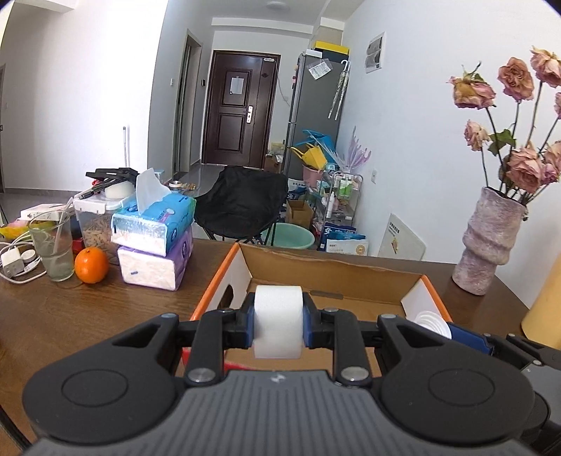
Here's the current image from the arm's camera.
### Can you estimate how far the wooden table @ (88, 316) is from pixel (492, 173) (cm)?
Approximately 117.2 cm.

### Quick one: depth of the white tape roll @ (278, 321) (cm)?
Maybe 11.4 cm.

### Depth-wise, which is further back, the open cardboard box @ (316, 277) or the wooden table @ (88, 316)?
I'd go with the open cardboard box.

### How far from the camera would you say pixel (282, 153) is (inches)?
It's 156.6 in away.

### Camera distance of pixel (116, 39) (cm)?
It's 169.2 cm away.

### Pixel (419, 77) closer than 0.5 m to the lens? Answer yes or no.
No.

